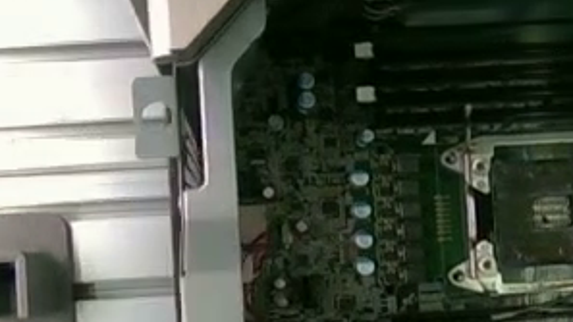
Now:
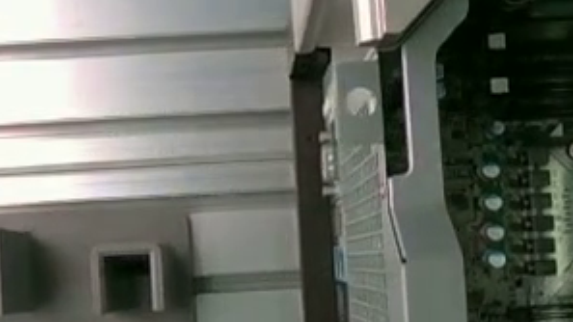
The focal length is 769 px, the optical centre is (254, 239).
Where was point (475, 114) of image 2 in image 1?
[348, 122]
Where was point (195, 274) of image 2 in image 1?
[76, 281]
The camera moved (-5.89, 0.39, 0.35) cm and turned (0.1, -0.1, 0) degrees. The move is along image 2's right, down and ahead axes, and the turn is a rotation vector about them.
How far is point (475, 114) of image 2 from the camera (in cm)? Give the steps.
Same point in image 1: (348, 122)
Lens distortion: small
Without the rotation = (348, 122) rotated by (-0.1, 0.1, 0) degrees = (349, 123)
Disparity in x = 349 - 475 = -126 px
Pixels from centre = 349 - 254 = 95 px
Depth = (focal length * move right - pixels from centre * move ahead) / disparity = (769 * (-5.89) - 95 * 0.35) / (-126) = (-4529.41 - 33.25) / (-126) = -4562.66 / (-126) = 36.2 cm
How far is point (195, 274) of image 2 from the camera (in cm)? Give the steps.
Same point in image 1: (76, 281)
Lens distortion: small
Without the rotation = (76, 281) rotated by (-0.1, 0.1, 0) degrees = (77, 282)
Disparity in x = 77 - 195 = -118 px
Pixels from centre = 77 - 254 = -177 px
Depth = (focal length * move right - pixels from centre * move ahead) / disparity = (769 * (-5.89) - (-177) * 0.35) / (-118) = (-4529.41 - (-61.95)) / (-118) = -4467.46 / (-118) = 37.9 cm
